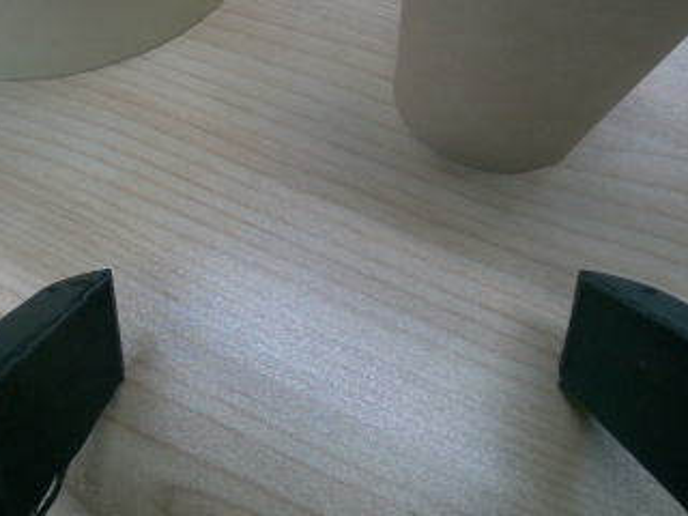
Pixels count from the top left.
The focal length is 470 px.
[request] Compute the depth of the point at (534, 74) in camera coordinates. Use a full sentence.
[reply] From the lens, the point at (534, 74) is about 3.7 inches away.
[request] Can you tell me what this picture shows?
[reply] Two black gripper fingers reach in over a pale wooden surface, with a tan, tapered, cup-like object and part of a pale, curved-edged object standing or lying beyond them.
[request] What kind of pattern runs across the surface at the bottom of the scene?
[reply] It has a light wood grain with thin, roughly parallel darker lines.
[request] From where this photo was taken, how far away is pixel (357, 471)? Use a full sentence.
[reply] Seen from the camera, pixel (357, 471) lies at a depth of 3.6 inches.
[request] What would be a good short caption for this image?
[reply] Gripper view of a wooden tabletop
